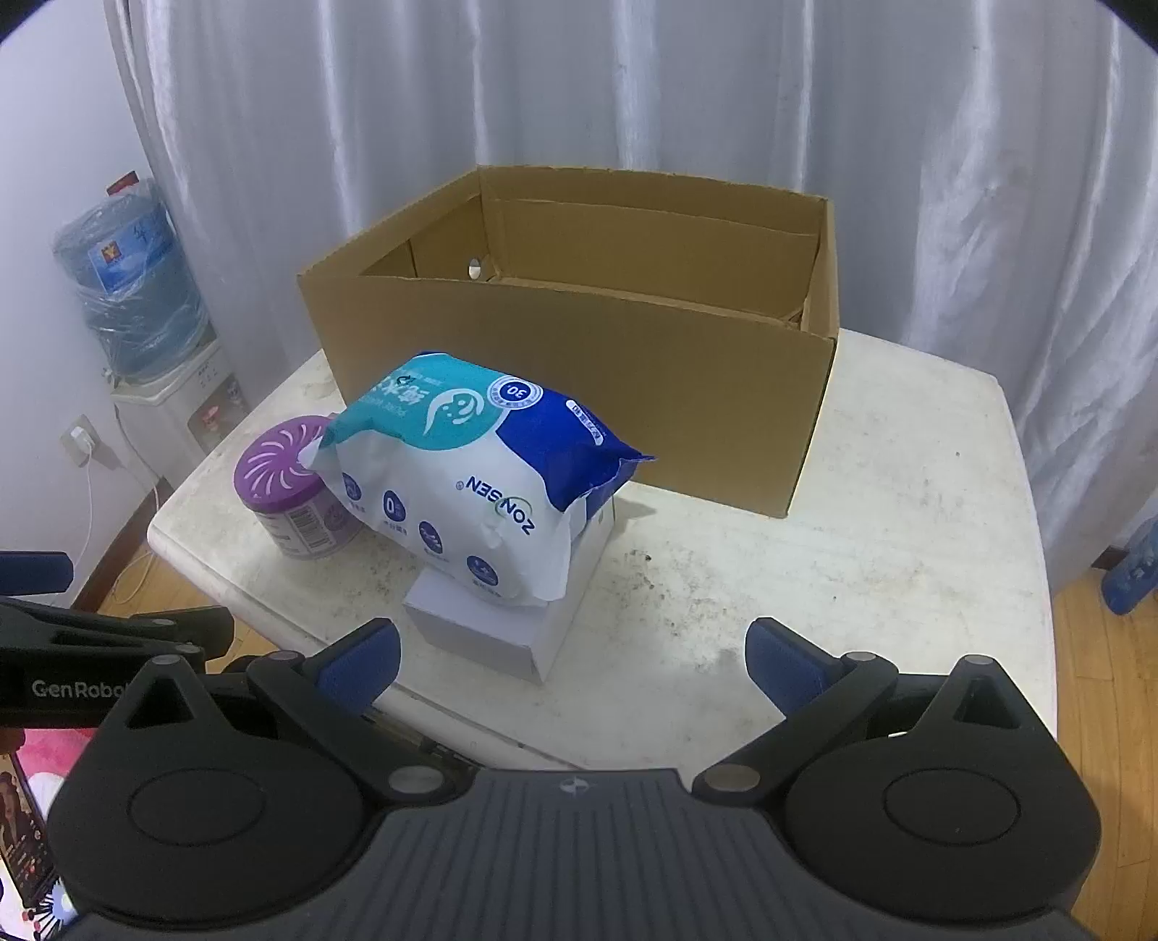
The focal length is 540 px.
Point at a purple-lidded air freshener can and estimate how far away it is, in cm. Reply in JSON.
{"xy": [294, 493], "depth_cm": 23.5}
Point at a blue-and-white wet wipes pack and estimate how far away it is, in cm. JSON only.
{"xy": [471, 471], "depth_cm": 18.1}
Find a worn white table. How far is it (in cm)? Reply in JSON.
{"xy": [869, 551], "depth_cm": 24.0}
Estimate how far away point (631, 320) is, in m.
0.23
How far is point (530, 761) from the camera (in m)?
0.19
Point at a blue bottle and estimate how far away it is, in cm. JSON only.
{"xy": [127, 290], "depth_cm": 68.3}
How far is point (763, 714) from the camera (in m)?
0.19
